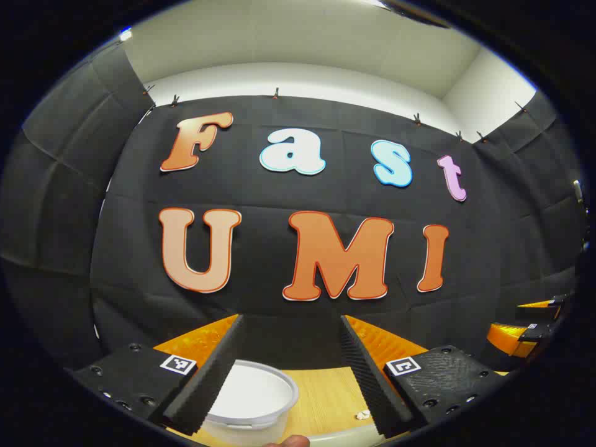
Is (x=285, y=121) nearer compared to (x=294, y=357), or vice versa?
(x=294, y=357)

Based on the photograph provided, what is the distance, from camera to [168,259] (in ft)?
1.64

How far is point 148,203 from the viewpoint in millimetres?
545

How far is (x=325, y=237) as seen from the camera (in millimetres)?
537

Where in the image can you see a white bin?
(254, 394)

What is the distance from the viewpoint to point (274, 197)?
586 millimetres

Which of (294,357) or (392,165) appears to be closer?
(294,357)

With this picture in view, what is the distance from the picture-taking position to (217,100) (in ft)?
2.27

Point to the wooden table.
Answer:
(323, 397)

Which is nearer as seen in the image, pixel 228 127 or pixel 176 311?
pixel 176 311

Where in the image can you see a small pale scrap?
(363, 413)

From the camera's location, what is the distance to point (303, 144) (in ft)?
2.13

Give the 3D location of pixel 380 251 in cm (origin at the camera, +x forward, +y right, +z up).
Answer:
(54.5, 24.5, -9.3)

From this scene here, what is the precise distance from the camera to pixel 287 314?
0.50 m

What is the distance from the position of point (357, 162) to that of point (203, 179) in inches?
20.66

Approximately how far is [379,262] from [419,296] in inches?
9.17

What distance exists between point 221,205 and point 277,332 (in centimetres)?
45.8

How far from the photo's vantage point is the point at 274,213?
546 millimetres

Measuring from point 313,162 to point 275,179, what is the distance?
0.15 metres

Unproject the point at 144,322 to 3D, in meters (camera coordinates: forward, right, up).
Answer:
(0.447, -0.524, -0.386)
